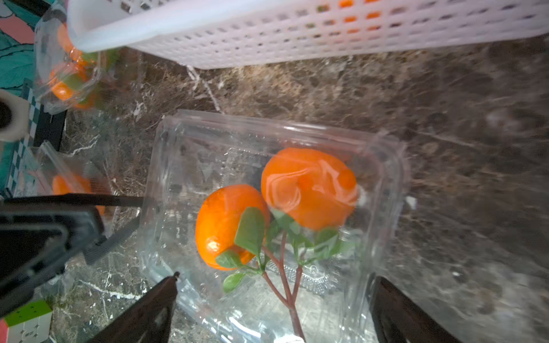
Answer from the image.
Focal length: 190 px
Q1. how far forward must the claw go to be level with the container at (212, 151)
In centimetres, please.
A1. 14.7 centimetres

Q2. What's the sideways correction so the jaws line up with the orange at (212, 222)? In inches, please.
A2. left: 1.6 inches

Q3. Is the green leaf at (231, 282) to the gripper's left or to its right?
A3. left

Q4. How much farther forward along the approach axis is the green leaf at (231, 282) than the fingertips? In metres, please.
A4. 0.037 metres

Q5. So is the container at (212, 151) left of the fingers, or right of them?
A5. left

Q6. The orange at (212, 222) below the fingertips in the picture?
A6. no

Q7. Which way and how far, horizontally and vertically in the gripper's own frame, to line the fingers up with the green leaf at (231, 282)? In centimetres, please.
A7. left: 3.2 centimetres, down: 4.9 centimetres

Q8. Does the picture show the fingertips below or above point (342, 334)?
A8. above

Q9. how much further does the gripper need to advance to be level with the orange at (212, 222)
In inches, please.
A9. 1.6 inches

